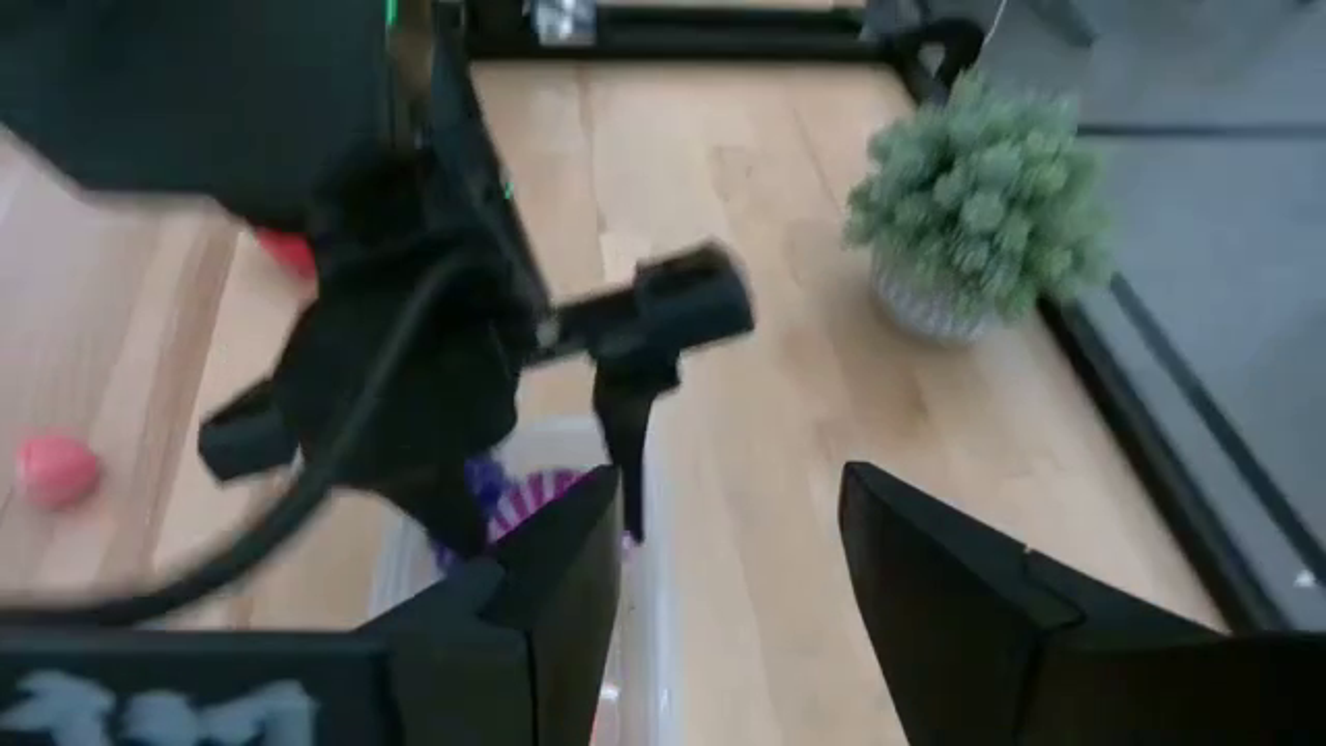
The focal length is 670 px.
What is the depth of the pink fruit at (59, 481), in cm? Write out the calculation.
Actual size ≈ 3.5 cm
Edge pixels: (59, 436), (59, 508)
Size in the image = 508 - 436 = 72 px
Distance from the camera = focal length · actual size / size in the image = 670 · 3.5 / 72 = 32.6 cm
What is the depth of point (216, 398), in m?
0.363
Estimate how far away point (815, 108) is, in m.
0.581
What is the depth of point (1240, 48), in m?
2.558
